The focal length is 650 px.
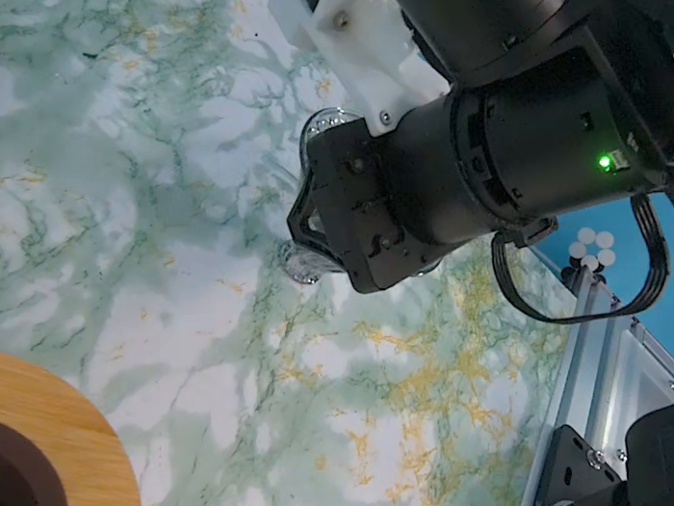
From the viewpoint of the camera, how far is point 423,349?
45.8 cm

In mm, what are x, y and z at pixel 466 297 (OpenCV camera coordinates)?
(109, 34, 520)

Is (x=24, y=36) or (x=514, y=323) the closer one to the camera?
(x=24, y=36)

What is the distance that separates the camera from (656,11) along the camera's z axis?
0.172 m

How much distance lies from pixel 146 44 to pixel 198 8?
0.257 ft

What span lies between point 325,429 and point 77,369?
140 millimetres

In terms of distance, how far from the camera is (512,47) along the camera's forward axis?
0.194 meters

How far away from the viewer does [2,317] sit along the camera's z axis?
309 mm

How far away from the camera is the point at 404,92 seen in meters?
0.276

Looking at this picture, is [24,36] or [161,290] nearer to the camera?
[161,290]

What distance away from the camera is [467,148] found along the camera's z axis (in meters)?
0.231

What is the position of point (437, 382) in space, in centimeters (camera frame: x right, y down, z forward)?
(7.4, 8.5, 44.8)

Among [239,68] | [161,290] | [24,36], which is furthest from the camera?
[239,68]

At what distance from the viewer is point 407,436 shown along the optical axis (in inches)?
15.94

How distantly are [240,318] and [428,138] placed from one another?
0.593 ft

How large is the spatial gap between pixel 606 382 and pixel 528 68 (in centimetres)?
44.7

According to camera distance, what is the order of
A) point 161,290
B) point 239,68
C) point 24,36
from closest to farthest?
point 161,290, point 24,36, point 239,68

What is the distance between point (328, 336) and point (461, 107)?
0.693 ft

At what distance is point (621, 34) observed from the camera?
18.7 cm

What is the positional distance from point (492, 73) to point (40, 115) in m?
0.285

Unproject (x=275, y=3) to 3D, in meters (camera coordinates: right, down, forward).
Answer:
(-0.026, -0.105, 0.299)

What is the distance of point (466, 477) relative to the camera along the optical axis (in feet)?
1.359
